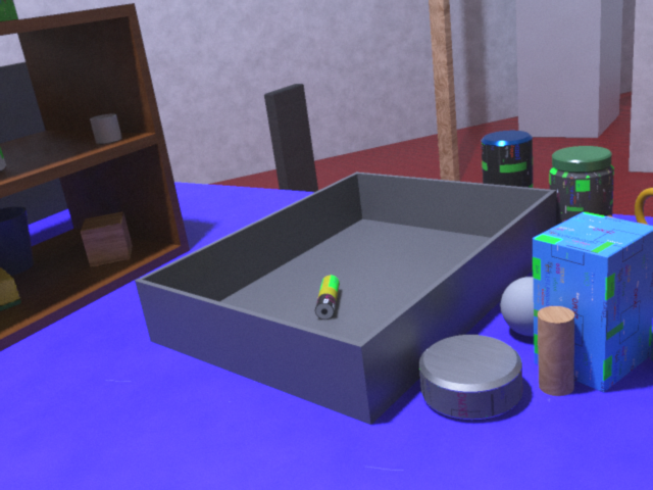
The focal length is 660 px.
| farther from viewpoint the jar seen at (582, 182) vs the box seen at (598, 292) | the jar |
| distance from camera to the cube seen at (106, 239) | 92.5 centimetres |
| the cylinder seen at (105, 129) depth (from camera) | 87.4 centimetres |
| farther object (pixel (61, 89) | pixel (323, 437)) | pixel (61, 89) |
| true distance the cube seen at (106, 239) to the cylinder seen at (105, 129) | 15.4 centimetres |
